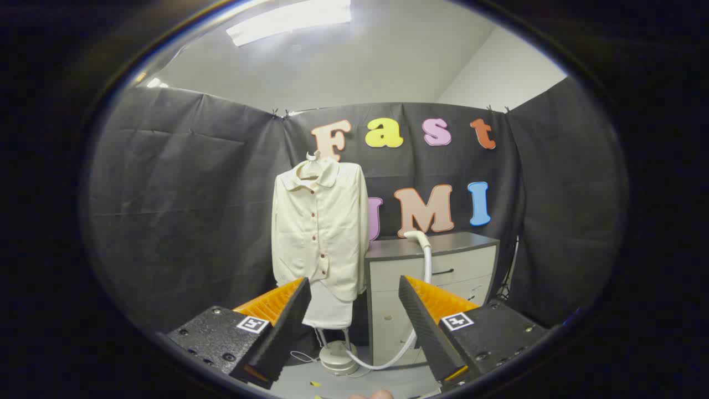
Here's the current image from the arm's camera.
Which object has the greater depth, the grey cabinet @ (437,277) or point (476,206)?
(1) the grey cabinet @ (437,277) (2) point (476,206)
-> (2) point (476,206)
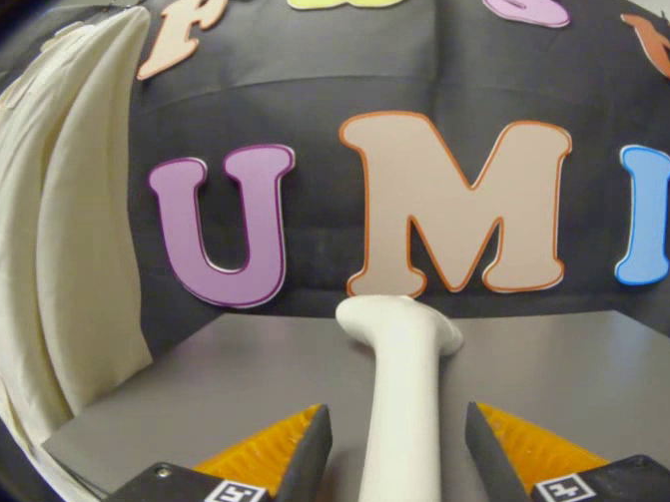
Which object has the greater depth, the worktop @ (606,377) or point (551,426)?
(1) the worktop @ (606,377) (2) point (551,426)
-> (1) the worktop @ (606,377)
